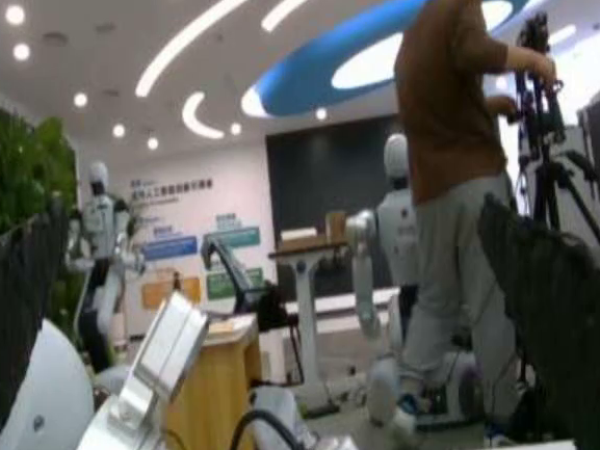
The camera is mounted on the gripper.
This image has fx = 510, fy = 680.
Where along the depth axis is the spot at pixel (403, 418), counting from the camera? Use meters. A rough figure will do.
Around 2.38 meters.
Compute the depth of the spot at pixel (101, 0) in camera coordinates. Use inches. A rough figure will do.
I'd say 180 inches.
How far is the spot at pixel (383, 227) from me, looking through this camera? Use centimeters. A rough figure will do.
Roughly 280 centimeters.
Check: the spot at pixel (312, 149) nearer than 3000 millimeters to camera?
Nope
